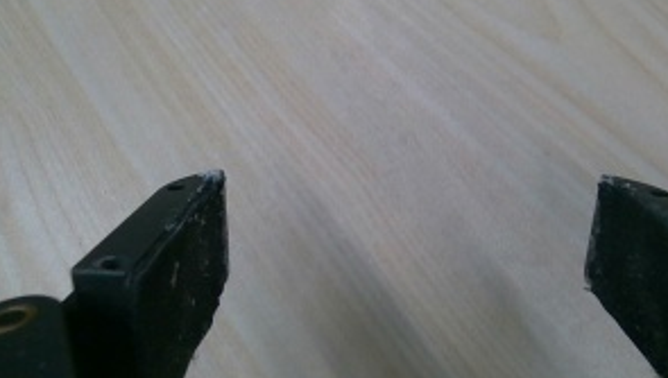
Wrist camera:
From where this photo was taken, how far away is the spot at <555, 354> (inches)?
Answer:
4.9 inches
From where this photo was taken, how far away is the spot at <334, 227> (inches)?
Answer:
5.5 inches
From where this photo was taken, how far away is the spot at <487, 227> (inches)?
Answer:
5.3 inches
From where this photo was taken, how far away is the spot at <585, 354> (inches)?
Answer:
4.9 inches
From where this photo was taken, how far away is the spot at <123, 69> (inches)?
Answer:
6.4 inches
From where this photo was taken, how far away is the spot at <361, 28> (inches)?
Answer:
6.3 inches
